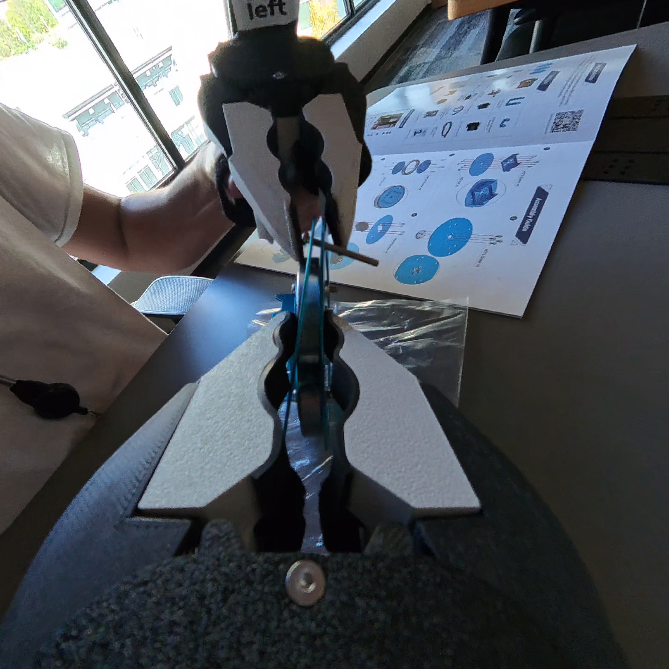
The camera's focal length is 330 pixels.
Input: Estimate the camera's range to the spot at [23, 24]. Answer in mm.
Output: 1313 mm from the camera.
Input: Would the spot at [415, 346] be more than 100 mm from the camera in this shot? Write 1 for yes and 0 for no.
Output: 1
Input: In this picture, how far from the camera is the spot at [565, 528] in mm?
Output: Roughly 151 mm.
